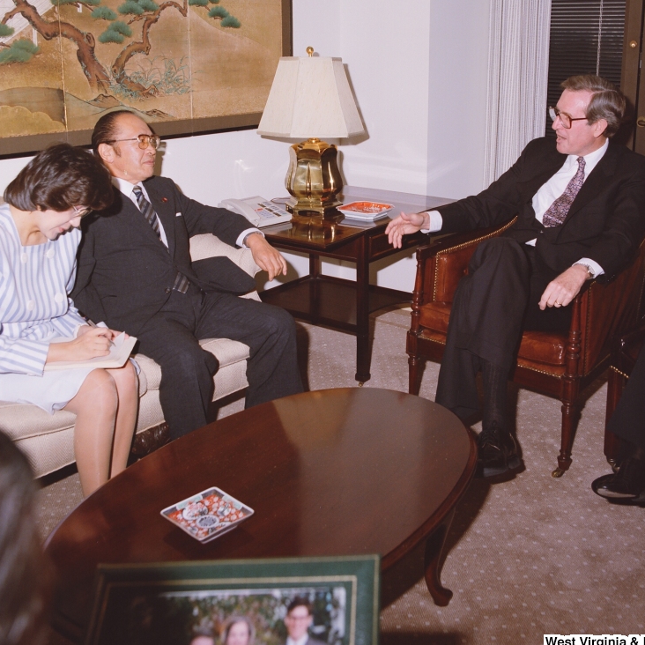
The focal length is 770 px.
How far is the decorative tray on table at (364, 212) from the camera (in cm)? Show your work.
Edge pixels: (337, 207), (386, 212)
Physical span ~ 22.8 cm
Apparent span = sqrt((386 - 337)**2 + (212 - 207)**2) = 49 px
Distance from the camera = focal length * physical span / apparent span = 770 * 22.8 / 49 = 358.3 cm
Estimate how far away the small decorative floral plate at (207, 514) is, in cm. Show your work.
Edge pixels: (161, 514), (253, 511)
Physical span ~ 20.1 cm
Apparent span = sqrt((253 - 161)**2 + (514 - 511)**2) = 92 px
Distance from the camera = focal length * physical span / apparent span = 770 * 20.1 / 92 = 168.2 cm
